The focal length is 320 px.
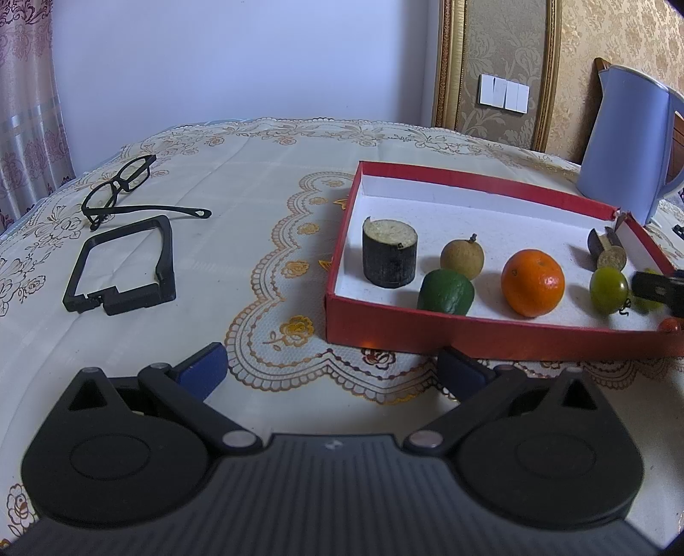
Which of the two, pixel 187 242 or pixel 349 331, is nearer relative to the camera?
pixel 349 331

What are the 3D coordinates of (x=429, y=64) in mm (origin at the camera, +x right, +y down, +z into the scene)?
(261, -559, 704)

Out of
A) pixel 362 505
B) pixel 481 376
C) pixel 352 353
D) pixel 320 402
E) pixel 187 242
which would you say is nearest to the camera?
pixel 362 505

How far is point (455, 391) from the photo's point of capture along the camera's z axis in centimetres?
11.1

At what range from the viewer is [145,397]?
79mm

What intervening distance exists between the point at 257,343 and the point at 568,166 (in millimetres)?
651

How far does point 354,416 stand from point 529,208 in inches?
10.40

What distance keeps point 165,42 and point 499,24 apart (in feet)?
3.08

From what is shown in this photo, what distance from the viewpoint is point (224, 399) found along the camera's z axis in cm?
13.1

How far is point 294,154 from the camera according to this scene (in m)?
0.40

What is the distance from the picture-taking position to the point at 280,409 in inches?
5.09

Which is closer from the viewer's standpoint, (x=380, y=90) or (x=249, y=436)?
(x=249, y=436)

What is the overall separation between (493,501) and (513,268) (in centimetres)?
15.5

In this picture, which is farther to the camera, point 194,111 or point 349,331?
point 194,111

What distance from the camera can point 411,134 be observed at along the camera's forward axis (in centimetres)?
50.9

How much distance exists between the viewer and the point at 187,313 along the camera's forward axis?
0.573 ft

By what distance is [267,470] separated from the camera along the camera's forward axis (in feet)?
0.17

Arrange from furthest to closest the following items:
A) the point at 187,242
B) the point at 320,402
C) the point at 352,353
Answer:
the point at 187,242 → the point at 352,353 → the point at 320,402

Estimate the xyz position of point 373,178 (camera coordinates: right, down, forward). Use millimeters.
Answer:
(37, -85, 283)

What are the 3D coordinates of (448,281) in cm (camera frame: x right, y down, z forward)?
(5.9, 0.5, 15.6)

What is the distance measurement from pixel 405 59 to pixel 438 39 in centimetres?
12.6

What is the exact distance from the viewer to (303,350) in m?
0.15

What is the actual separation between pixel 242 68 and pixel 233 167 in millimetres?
574
